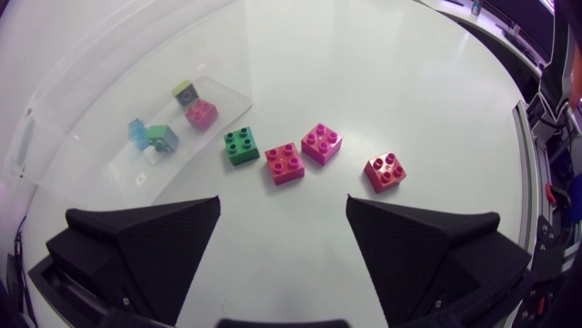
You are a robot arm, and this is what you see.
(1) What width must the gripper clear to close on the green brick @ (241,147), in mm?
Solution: 32 millimeters
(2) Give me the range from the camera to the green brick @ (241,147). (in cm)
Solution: 21.5 centimeters
